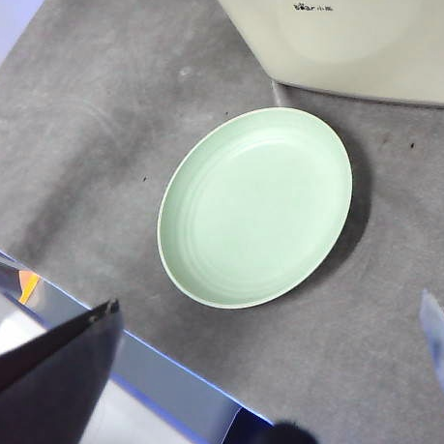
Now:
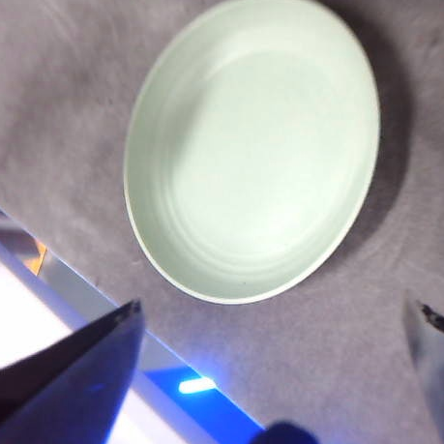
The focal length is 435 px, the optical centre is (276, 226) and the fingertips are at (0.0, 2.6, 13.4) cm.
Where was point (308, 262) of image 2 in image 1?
[298, 275]
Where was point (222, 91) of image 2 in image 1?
[240, 168]
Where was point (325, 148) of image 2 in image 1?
[313, 203]
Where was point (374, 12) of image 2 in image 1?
[347, 123]
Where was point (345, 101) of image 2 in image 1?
[328, 173]
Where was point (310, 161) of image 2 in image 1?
[302, 211]
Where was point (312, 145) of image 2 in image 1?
[304, 201]
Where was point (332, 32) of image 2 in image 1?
[320, 131]
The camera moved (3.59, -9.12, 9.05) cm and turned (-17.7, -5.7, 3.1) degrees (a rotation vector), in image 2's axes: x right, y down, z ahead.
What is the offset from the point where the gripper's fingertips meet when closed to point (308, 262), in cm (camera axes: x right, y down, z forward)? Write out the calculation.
In image 1: (298, 275)
Lens distortion: small
Corrected for the turn = (298, 275) rotated by (17.7, 5.7, -3.1) degrees = (342, 137)
Shift in y = 137 - 262 = -125 px
Pixels from centre = 137 - 226 = -89 px
Depth = (focal length * move down - pixels from centre * move ahead) / shift = (435 * (-9.12) - (-89) * 9.05) / (-125) = (-3967.2 - (-805.45)) / (-125) = -3161.75 / (-125) = 25.3 cm
Right of the camera = (x - centre x) * depth / focal length = (308 - 276) * 25.3 / 435 = 1.9 cm
Down from the camera = (y - centre y) * depth / focal length = (262 - 226) * 25.3 / 435 = 2.1 cm
Offset = (right, down, depth) - fingertips = (1.9, 2.1, 25.3) - (0.0, 2.6, 13.4) = (1.9, -0.5, 11.9) cm
If I closed now, would that point be between the fingertips? no
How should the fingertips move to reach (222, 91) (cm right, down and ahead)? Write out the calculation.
In image 1: (240, 168)
Lens distortion: small
Corrected for the turn = (240, 168) rotated by (17.7, 5.7, -3.1) degrees = (275, 22)
Shift in y = 22 - 91 = -69 px
Pixels from centre = 22 - 226 = -204 px
Depth = (focal length * move down - pixels from centre * move ahead) / shift = (435 * (-9.12) - (-204) * 9.05) / (-69) = (-3967.2 - (-1846.2)) / (-69) = -2121 / (-69) = 30.7 cm
Right of the camera = (x - centre x) * depth / focal length = (222 - 276) * 30.7 / 435 = -3.8 cm
Down from the camera = (y - centre y) * depth / focal length = (91 - 226) * 30.7 / 435 = -9.5 cm
Offset = (right, down, depth) - fingertips = (-3.8, -9.5, 30.7) - (0.0, 2.6, 13.4) = (-3.8, -12.1, 17.3) cm
If I closed now, would that point be between the fingertips? no
